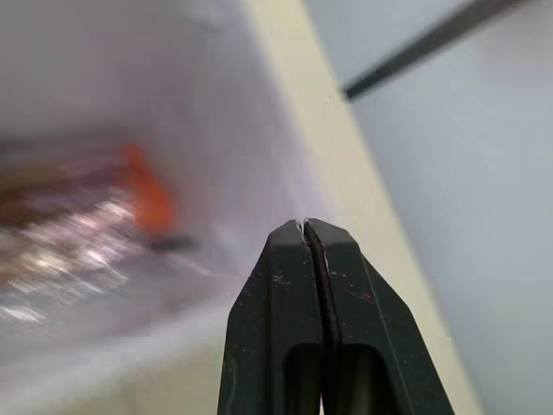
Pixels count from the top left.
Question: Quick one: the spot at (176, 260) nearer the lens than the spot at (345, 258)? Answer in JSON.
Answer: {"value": false}

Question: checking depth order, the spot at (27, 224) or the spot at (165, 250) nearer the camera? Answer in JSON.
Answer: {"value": "spot at (27, 224)"}

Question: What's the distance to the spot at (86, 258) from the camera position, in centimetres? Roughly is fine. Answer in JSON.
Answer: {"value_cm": 17}

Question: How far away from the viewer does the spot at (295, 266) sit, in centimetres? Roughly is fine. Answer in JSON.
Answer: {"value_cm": 7}

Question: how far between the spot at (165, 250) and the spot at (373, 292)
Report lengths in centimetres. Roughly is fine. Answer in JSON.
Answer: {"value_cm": 14}

